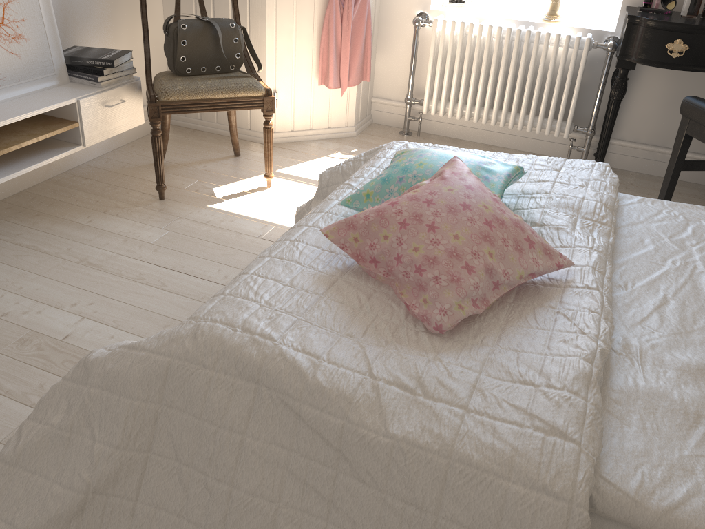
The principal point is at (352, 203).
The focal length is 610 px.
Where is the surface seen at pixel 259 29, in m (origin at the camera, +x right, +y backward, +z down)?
(-0.46, -3.02, -0.86)

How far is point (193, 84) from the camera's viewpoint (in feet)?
8.12

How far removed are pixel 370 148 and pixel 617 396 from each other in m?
2.42

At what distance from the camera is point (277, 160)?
120 inches

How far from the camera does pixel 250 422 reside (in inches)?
38.2

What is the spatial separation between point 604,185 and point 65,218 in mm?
1957

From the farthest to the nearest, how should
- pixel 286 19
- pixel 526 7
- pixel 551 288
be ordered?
1. pixel 526 7
2. pixel 286 19
3. pixel 551 288

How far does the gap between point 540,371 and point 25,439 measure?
888 millimetres

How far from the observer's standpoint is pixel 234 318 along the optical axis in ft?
3.46

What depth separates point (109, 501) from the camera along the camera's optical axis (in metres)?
1.01

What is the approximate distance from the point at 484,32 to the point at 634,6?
28.2 inches

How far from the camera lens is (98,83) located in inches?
96.5

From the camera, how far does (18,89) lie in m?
2.28

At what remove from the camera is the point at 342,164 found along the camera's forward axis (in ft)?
6.71

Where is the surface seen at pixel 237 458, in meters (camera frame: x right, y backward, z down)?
(-0.18, -0.96, 0.40)

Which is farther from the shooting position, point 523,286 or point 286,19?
point 286,19

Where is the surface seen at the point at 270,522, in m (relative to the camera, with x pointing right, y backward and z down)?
(-0.13, -0.94, 0.49)

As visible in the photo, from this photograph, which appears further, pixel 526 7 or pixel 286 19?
pixel 526 7

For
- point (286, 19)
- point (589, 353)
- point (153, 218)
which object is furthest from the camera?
point (286, 19)

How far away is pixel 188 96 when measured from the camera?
2454 millimetres

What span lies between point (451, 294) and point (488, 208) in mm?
215

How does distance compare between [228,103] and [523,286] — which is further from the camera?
[228,103]

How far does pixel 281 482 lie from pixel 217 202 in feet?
5.80
